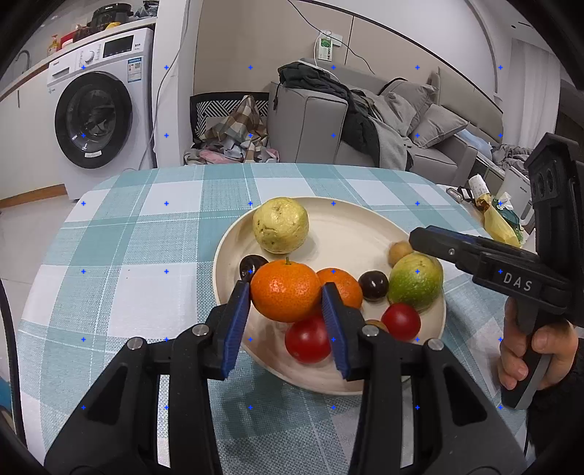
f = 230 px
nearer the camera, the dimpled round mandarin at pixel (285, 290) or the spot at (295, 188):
dimpled round mandarin at pixel (285, 290)
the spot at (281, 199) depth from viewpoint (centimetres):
19
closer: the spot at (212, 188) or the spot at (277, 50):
spot at (212, 188)
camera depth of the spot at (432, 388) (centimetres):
4
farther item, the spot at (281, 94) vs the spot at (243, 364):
spot at (281, 94)
